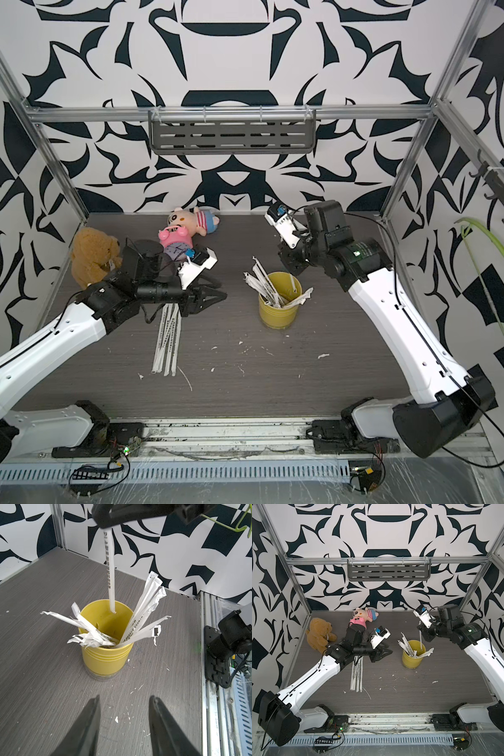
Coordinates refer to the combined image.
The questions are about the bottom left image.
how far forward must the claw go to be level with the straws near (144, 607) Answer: approximately 175 mm
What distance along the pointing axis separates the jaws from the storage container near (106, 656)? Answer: approximately 136 mm
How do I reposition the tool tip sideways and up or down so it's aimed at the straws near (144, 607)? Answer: 39 mm right, then 2 mm up
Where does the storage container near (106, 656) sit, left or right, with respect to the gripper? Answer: left
